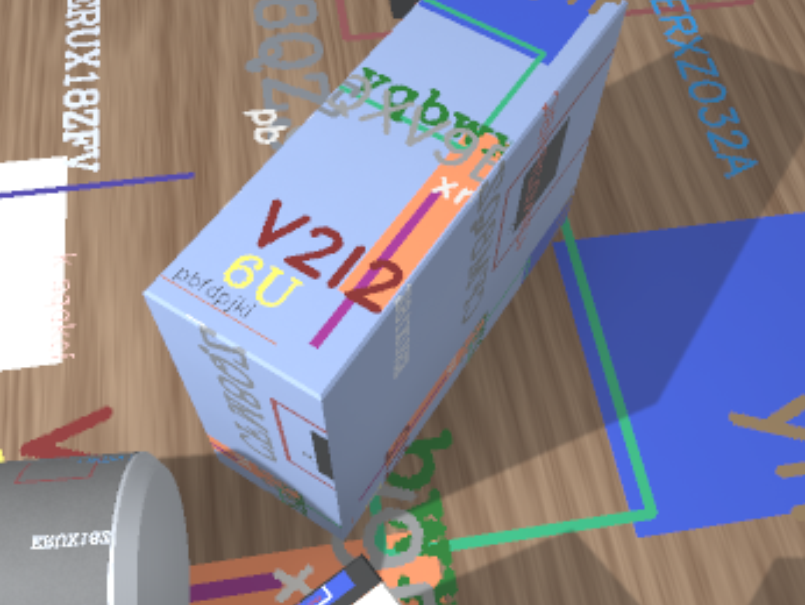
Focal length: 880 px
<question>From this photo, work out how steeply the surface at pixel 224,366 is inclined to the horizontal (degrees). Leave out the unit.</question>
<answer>90</answer>
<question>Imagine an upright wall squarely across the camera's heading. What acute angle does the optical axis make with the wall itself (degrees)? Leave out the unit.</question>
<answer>32</answer>
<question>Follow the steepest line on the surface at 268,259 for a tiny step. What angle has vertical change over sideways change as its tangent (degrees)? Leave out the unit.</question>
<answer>0</answer>
